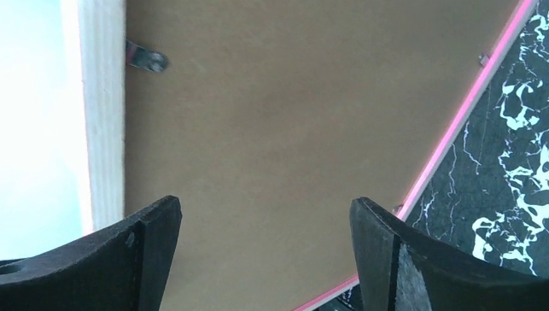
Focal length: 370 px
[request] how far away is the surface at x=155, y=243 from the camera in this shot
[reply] 5 inches
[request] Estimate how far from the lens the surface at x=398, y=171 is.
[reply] 13 inches
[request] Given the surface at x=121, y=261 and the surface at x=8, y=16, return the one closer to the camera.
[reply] the surface at x=121, y=261
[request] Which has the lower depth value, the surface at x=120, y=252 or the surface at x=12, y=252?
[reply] the surface at x=120, y=252
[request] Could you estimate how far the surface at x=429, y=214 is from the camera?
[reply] 16 inches
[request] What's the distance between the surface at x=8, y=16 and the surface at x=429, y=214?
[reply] 25 inches
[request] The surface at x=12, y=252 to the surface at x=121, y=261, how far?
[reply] 28 inches
